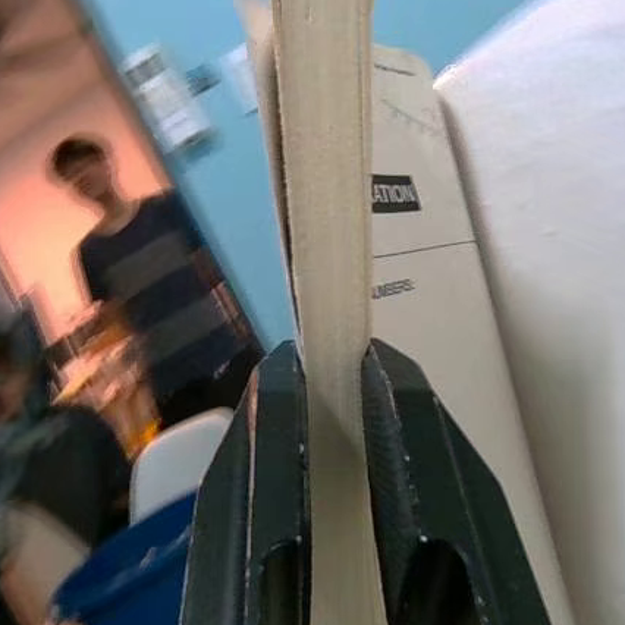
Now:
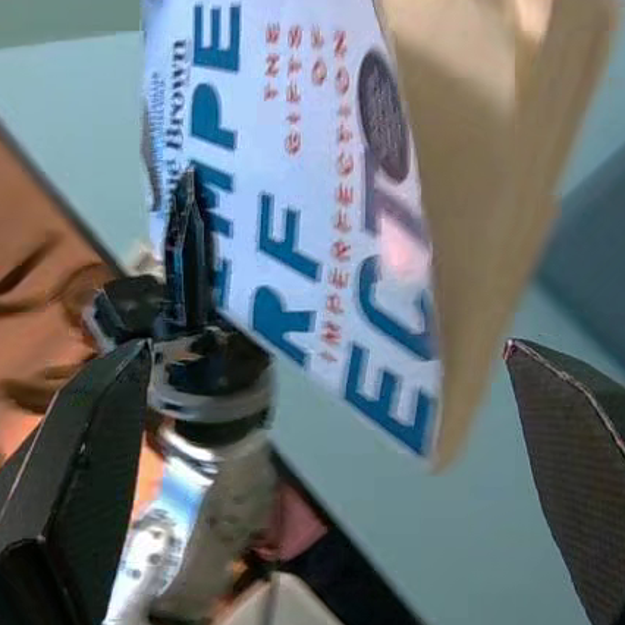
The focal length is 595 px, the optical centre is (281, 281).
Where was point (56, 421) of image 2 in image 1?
on the gripper
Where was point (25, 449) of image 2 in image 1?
on the gripper
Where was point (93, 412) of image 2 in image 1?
on the gripper
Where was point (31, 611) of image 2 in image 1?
on the gripper
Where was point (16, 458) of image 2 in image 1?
on the gripper
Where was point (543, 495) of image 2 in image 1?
on the gripper
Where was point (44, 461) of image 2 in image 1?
on the gripper
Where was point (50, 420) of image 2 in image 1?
on the gripper
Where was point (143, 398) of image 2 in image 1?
on the gripper
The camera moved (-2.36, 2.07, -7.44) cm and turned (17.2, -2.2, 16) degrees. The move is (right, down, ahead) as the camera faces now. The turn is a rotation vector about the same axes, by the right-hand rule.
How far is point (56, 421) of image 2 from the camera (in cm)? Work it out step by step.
Same point in image 1: it moves with the camera, so can't triangulate
Depth ≈ 8.3 cm
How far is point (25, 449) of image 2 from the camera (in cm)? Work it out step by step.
Same point in image 1: it moves with the camera, so can't triangulate
Depth ≈ 8.0 cm
